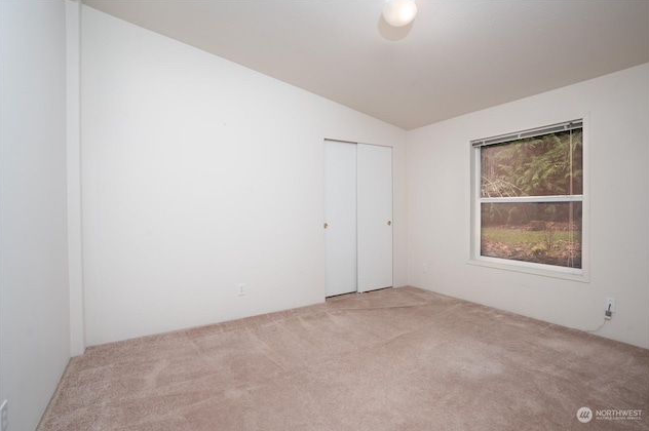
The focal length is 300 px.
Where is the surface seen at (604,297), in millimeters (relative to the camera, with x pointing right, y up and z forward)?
(2484, -725, 2638)

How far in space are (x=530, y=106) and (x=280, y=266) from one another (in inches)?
126

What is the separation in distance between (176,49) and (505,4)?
2.78m

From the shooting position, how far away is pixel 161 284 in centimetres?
278

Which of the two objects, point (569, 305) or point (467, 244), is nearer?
point (569, 305)

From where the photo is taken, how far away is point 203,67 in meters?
2.97

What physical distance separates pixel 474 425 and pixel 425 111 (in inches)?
129

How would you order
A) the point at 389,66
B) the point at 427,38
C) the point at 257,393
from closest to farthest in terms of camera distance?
the point at 257,393
the point at 427,38
the point at 389,66

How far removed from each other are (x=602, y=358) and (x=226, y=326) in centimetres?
316

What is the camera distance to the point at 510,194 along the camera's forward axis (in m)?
3.48

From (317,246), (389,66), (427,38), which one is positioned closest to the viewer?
(427,38)

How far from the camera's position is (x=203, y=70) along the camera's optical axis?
297cm

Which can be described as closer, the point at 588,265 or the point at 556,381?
the point at 556,381

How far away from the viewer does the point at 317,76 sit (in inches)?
126

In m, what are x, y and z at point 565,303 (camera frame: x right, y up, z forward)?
(2.34, -0.85, 2.88)

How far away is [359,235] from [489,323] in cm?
180

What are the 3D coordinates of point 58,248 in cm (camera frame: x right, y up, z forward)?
(-184, -23, 205)

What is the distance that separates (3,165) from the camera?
131 centimetres

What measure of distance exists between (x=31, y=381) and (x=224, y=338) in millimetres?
1327

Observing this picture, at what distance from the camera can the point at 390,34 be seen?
2398 millimetres

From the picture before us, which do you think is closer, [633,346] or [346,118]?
[633,346]

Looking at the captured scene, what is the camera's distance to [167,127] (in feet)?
9.18

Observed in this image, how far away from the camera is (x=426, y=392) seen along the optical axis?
1.87m
